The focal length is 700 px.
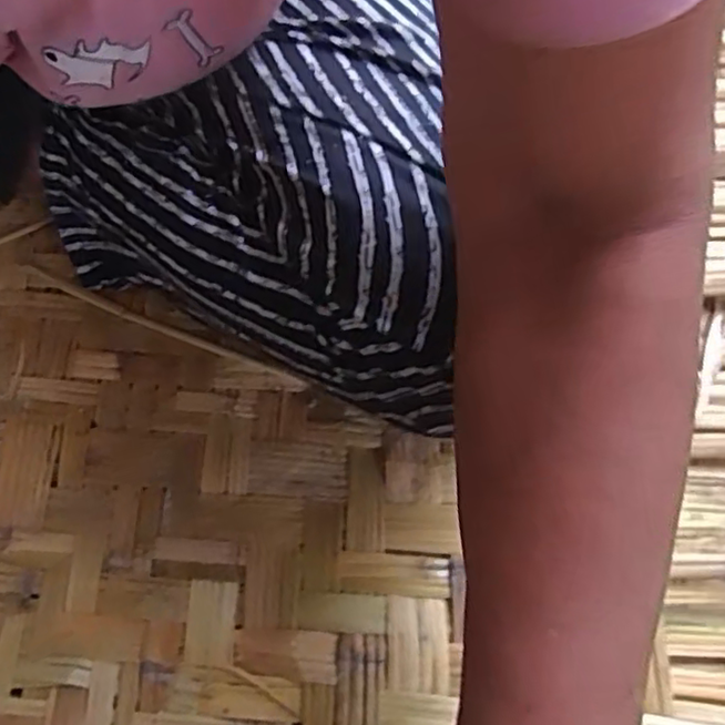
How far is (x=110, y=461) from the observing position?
38.0 centimetres

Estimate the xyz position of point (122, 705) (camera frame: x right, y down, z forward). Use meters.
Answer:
(-0.122, 0.173, 0.340)

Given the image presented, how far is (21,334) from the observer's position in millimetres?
397

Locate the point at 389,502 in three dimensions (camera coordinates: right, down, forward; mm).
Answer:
(13, 76, 385)

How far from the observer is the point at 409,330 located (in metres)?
0.299

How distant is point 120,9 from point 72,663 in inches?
12.12

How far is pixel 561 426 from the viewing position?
22.3cm

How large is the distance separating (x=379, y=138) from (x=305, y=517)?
199 mm

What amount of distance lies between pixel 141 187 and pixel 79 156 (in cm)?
5.0

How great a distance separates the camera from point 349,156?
0.994 feet

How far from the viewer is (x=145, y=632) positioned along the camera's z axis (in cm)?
35.1

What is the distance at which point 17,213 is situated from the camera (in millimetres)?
428

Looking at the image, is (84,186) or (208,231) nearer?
(208,231)

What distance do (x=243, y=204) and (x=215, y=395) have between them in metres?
0.124

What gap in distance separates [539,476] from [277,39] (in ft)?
0.772

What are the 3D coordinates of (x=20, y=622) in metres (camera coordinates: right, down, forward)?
(-0.181, 0.137, 0.348)

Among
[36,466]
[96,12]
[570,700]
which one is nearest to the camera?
[570,700]

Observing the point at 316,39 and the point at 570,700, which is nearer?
the point at 570,700

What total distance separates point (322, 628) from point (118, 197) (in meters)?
0.245

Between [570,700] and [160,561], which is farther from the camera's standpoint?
[160,561]

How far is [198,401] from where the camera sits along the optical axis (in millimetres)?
396

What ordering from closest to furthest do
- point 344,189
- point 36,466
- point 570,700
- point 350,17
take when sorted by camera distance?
point 570,700
point 344,189
point 350,17
point 36,466

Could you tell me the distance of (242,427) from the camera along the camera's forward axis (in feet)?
1.290
